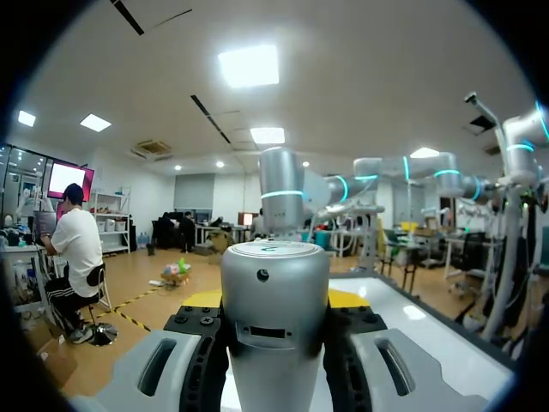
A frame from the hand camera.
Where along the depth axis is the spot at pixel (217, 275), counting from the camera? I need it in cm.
297.6 centimeters
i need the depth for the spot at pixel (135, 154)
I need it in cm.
338.3 centimeters
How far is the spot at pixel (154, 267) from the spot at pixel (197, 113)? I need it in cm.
290.3 centimeters
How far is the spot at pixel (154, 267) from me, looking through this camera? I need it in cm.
283.1 centimeters
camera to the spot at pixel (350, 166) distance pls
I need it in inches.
182.0 inches
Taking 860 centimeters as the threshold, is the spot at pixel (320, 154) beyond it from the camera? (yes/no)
no
